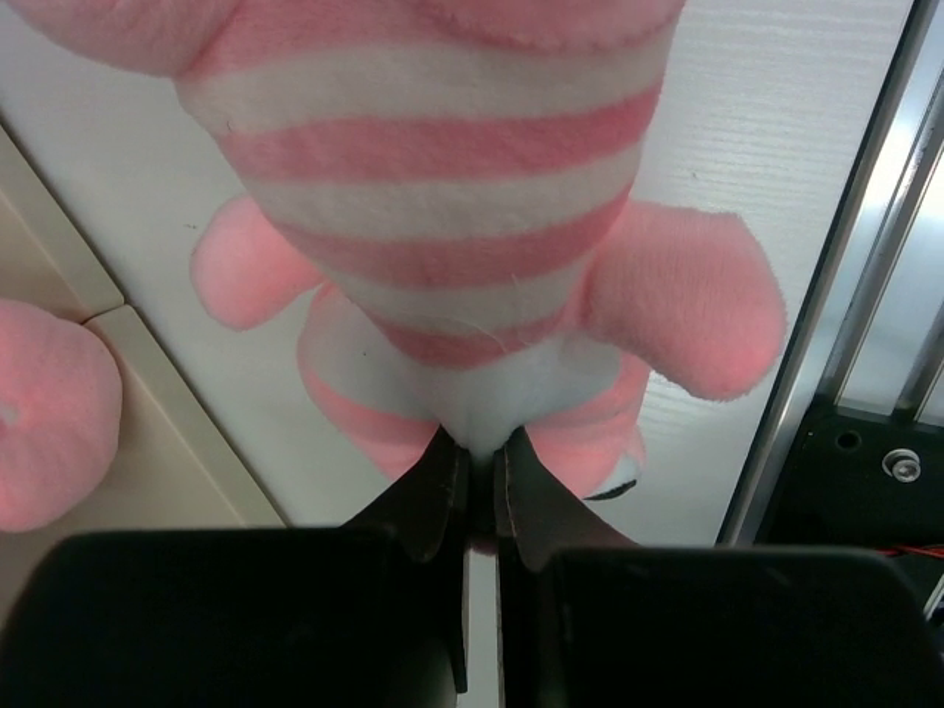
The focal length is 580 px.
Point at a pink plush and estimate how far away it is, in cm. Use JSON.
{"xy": [61, 384], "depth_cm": 24.4}
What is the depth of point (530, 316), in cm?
10.0
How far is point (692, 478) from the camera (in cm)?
25.9
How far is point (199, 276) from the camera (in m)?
0.135
